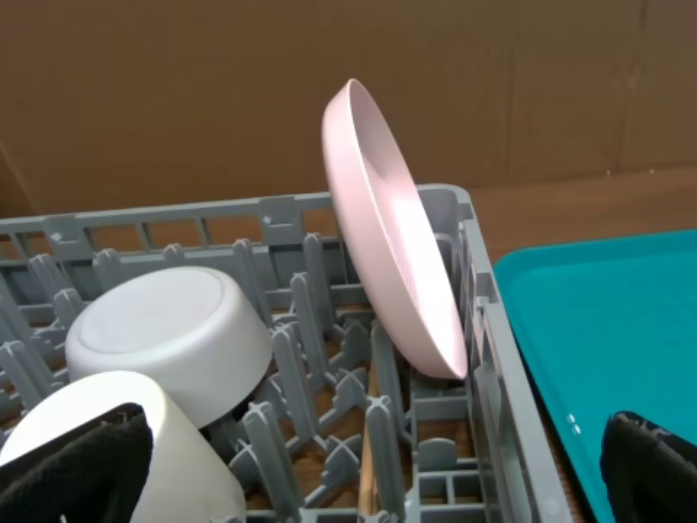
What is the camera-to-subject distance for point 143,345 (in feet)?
0.81

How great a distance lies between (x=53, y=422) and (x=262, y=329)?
132mm

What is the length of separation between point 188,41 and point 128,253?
0.26 meters

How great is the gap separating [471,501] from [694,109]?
0.57 metres

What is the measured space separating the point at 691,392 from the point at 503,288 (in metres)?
0.15

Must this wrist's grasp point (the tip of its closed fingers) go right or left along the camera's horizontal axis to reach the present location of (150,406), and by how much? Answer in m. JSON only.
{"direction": "left", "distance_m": 0.079}

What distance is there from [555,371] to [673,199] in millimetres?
329

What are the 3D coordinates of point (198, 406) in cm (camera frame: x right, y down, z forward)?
(-7.8, 7.6, 25.2)

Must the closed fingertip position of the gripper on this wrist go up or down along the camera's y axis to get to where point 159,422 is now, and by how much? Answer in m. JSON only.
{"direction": "down", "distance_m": 0.024}

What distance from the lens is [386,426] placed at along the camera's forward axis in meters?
0.20

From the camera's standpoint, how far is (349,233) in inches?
8.11

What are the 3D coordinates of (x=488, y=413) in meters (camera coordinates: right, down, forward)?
(0.067, 0.072, 0.220)

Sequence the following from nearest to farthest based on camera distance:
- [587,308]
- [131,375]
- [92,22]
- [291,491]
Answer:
[131,375], [291,491], [587,308], [92,22]

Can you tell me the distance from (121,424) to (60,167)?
2.062 feet

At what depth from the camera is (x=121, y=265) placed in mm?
420

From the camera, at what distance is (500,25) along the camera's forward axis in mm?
506

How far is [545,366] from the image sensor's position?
1.048 ft

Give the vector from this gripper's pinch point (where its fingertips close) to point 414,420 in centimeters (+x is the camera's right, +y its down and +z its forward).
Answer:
(3.4, 6.0, 18.1)

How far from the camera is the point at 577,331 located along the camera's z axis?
34.4 cm

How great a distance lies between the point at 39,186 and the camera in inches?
24.58

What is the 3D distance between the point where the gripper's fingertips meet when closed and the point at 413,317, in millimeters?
119

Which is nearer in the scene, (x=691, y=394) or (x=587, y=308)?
(x=691, y=394)

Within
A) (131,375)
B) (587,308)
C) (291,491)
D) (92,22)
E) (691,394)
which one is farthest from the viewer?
(92,22)

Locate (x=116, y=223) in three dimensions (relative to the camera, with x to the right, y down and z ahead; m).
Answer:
(-0.192, -0.032, 0.404)

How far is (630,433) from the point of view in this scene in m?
0.08

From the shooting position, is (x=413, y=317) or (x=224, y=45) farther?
(x=224, y=45)

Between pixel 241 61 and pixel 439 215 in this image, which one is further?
pixel 241 61
